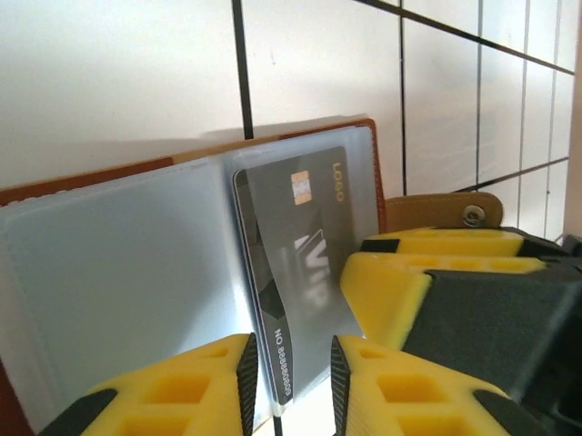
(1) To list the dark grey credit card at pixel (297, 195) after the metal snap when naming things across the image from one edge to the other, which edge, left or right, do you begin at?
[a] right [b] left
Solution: a
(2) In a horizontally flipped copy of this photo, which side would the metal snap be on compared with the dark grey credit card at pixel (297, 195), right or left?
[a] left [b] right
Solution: a
